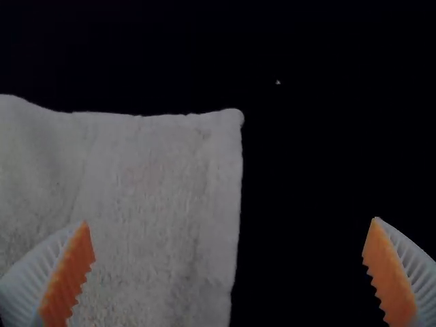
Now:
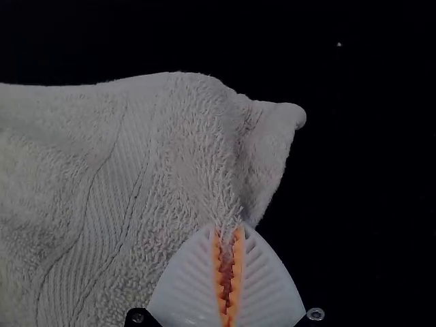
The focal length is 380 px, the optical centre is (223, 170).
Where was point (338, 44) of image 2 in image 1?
[277, 82]
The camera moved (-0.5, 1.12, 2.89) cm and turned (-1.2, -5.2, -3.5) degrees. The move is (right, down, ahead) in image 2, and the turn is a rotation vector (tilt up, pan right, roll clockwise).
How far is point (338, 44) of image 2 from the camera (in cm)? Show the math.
Match in image 1: (277, 82)
Lens distortion: too large to triangulate
Estimated depth ≈ 16.6 cm
